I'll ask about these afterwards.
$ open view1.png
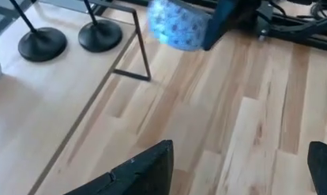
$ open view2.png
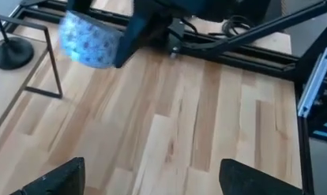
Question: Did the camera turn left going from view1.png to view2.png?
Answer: no

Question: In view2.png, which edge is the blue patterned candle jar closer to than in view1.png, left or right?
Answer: left

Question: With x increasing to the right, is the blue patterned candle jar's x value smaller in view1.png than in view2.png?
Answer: no

